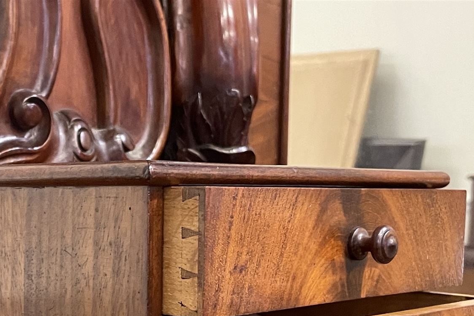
> What is the distance between the camera and the cream picture frame leaning on wall @ (329, 106)?
Options: 3.77 m | 1.21 m | 2.13 m | 6.67 m
2.13 m
